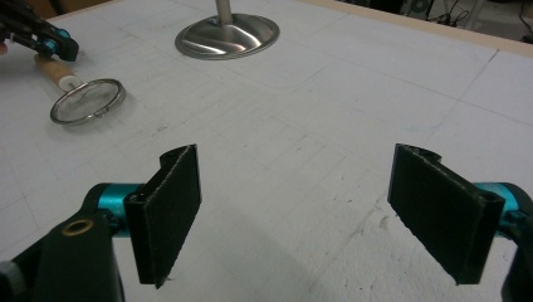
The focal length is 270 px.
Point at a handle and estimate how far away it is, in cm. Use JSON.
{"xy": [58, 72], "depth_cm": 30.1}
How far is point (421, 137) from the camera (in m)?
0.223
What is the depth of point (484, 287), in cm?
14.1
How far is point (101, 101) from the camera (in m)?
0.290
